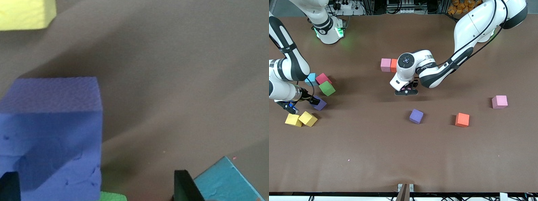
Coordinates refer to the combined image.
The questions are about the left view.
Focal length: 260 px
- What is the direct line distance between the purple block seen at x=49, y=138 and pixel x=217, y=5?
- ~5.8 in
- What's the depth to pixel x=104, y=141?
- ~8.5 in
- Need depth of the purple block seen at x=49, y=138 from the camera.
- ~5.6 in
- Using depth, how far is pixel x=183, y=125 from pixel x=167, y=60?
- ~2.3 in
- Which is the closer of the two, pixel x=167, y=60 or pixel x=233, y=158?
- pixel x=167, y=60
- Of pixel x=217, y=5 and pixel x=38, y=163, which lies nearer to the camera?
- pixel x=38, y=163
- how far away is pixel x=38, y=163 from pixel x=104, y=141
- ~3.0 in
